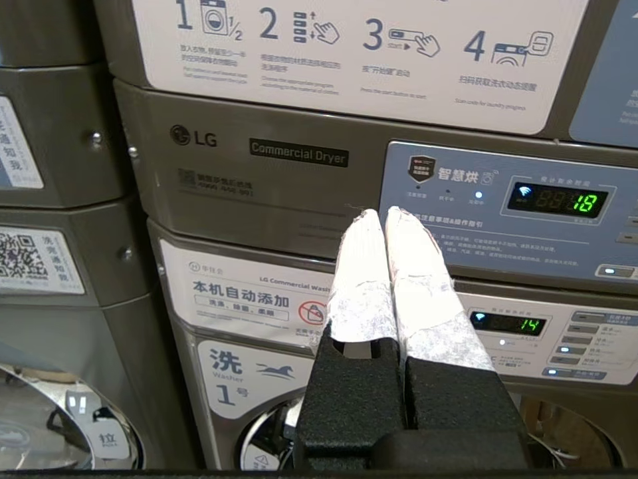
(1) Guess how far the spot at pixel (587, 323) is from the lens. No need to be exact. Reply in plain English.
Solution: The spot at pixel (587, 323) appears at a camera distance of 38 cm.
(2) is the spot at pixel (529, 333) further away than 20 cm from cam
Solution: yes
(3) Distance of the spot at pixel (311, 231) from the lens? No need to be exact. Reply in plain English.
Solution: The spot at pixel (311, 231) has a depth from the camera of 36 cm.
